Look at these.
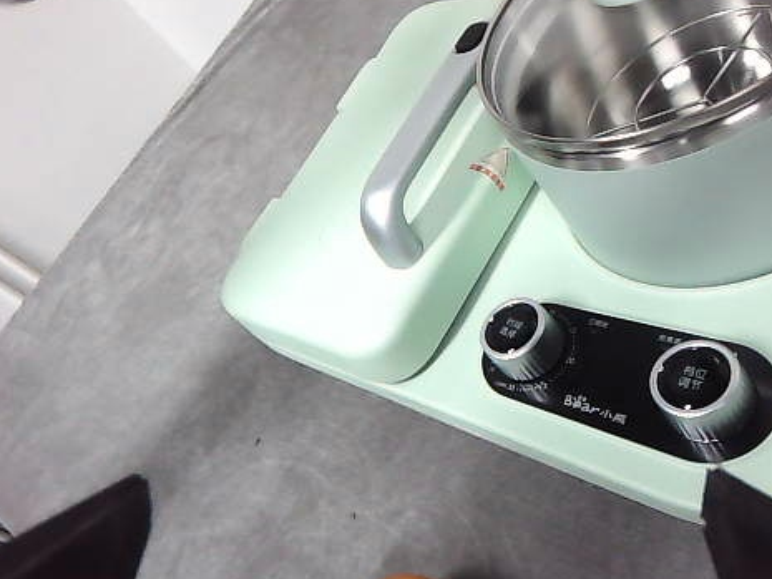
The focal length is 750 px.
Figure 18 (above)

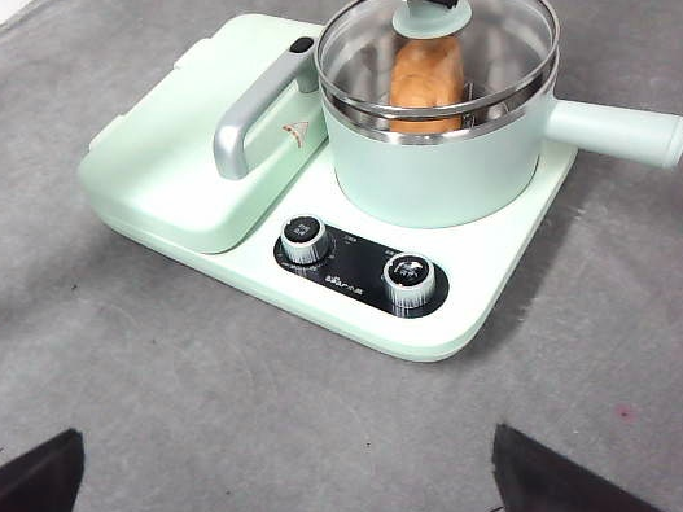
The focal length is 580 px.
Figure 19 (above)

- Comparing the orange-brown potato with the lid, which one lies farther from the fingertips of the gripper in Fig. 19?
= lid
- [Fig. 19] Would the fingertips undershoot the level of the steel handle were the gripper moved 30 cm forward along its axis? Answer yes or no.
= yes
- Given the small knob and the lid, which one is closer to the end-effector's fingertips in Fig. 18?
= small knob
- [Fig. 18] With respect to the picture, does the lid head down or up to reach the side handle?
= down
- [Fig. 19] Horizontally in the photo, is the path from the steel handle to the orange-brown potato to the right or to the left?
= right
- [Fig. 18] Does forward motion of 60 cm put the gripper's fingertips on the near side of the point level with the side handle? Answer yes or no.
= no
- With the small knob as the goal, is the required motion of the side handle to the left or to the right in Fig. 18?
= right
